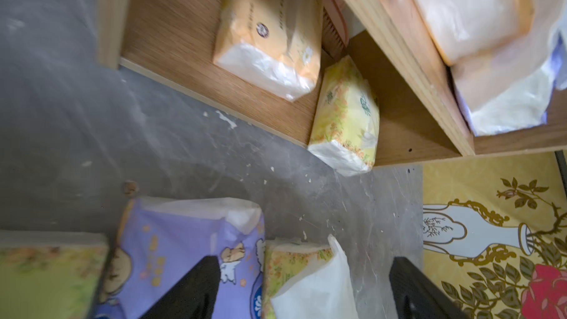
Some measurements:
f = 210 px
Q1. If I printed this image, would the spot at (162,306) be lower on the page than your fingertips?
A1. Yes.

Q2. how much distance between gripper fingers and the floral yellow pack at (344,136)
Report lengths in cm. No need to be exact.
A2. My estimate: 16 centimetres.

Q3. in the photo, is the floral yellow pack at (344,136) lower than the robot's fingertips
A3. No.

